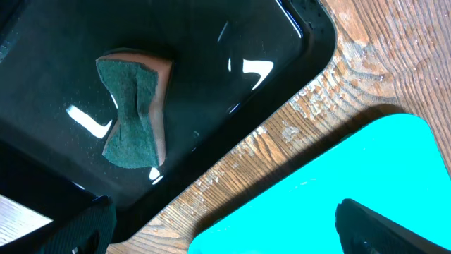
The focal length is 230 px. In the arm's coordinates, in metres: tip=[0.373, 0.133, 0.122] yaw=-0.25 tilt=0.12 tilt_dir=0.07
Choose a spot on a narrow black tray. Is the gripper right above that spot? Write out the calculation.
Narrow black tray: pixel (232, 42)
Spot straight below the gripper: (210, 108)
Offset right in the picture: about 0.019 m
Offset up in the picture: about 0.056 m
Picture right, in the arm's axes = (cos(yaw), sin(yaw)) = (cos(-0.25), sin(-0.25)) = (0.969, -0.247)
Picture up, in the arm's axes = (-sin(yaw), cos(yaw)) = (0.247, 0.969)
Move = offset right * picture right + offset up * picture up = 0.019 * (0.969, -0.247) + 0.056 * (0.247, 0.969) = (0.032, 0.050) m
Target = tip + move = (0.373, 0.133) + (0.032, 0.050) = (0.405, 0.183) m
Length of the move = sqrt(0.032^2 + 0.050^2) = 0.059 m
Lined up (within 0.02 m)? 0.059 >= 0.02, so no
